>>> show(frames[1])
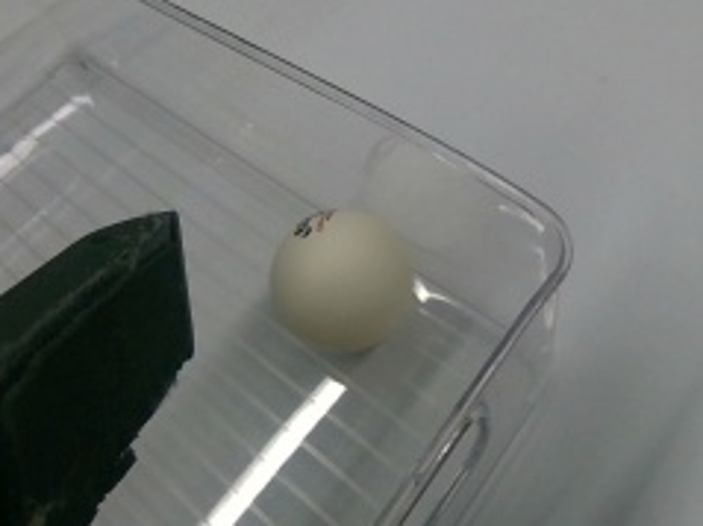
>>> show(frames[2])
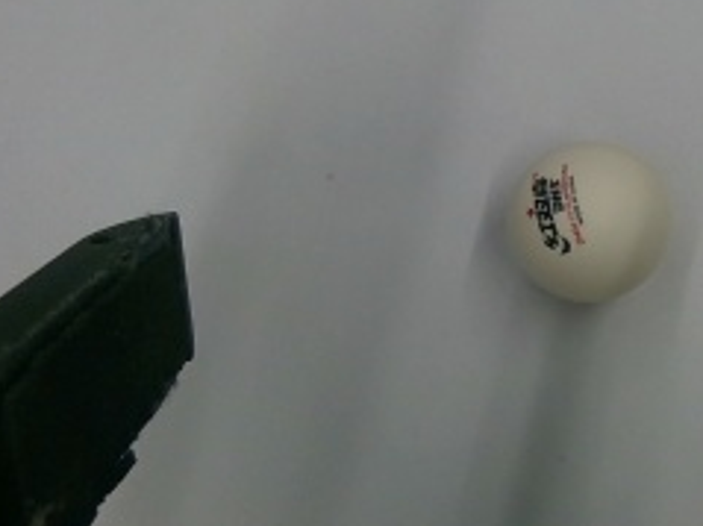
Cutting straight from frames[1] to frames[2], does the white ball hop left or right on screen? Right
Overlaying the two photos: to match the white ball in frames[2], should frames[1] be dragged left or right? Right
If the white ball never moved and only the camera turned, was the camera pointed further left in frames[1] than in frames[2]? No
